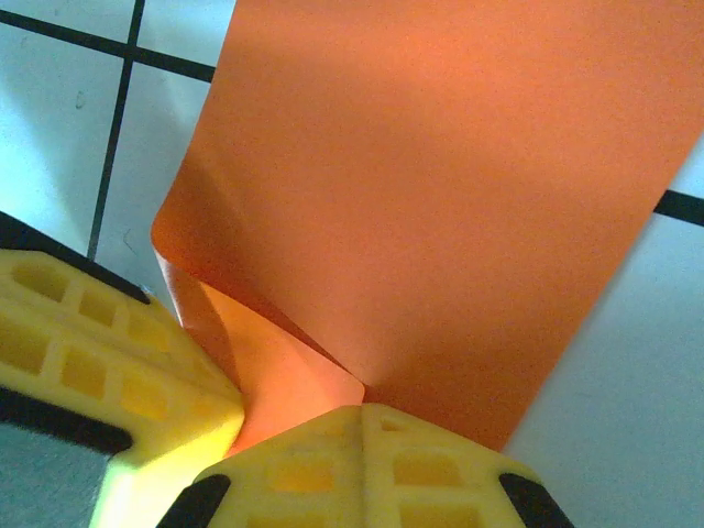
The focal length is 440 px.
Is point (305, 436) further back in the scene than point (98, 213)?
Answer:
Nope.
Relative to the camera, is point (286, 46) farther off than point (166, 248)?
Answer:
Nope.
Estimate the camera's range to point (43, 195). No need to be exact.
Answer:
14 cm.
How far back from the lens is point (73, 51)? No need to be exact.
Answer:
13 cm.
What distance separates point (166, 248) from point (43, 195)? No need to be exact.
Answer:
6 cm.
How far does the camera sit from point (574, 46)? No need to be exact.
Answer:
7 cm.
